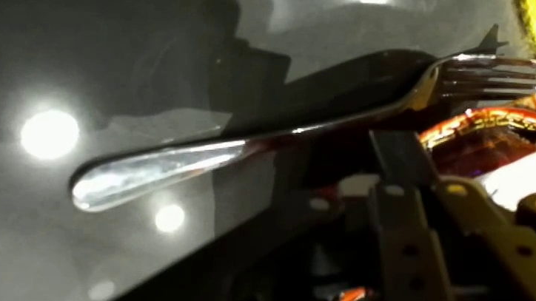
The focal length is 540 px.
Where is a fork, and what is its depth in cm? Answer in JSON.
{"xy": [466, 78], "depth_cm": 23.3}
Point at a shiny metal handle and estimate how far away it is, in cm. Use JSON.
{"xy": [124, 177], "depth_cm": 18.5}
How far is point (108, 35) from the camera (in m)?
0.153
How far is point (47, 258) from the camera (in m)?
0.193
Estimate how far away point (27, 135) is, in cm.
15.9
